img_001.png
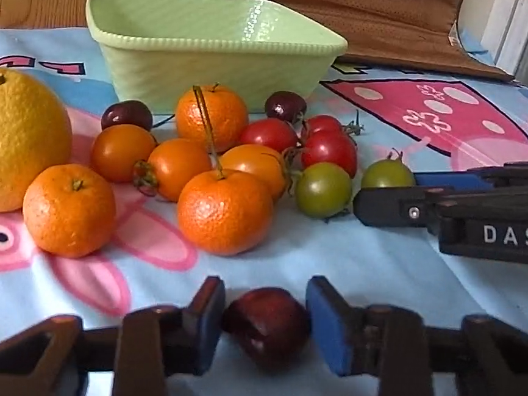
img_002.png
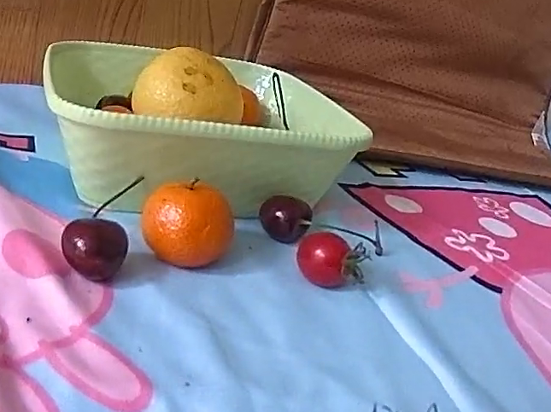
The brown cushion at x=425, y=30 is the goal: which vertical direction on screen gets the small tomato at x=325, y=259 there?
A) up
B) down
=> A
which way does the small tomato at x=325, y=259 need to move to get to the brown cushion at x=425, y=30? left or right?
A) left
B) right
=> B
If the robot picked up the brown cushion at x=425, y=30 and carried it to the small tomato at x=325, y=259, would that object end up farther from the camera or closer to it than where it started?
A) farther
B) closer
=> B
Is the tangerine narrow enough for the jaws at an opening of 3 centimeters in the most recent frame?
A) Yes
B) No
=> B
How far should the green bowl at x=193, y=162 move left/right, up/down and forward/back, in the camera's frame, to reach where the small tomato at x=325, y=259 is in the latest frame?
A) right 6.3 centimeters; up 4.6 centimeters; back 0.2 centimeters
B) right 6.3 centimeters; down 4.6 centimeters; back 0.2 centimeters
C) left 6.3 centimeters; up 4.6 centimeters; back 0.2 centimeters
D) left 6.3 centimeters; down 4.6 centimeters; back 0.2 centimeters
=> B
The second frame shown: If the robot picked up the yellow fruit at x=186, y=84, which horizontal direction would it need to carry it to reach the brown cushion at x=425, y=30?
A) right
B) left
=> A
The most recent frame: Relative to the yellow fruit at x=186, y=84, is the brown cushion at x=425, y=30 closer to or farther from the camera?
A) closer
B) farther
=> B
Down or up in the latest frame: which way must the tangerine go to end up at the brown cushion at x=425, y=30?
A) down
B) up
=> B
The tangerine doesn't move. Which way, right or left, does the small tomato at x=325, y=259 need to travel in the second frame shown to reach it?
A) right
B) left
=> B
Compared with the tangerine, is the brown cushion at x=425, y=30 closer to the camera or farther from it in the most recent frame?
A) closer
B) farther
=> B
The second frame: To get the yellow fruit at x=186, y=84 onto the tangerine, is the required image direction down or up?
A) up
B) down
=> B
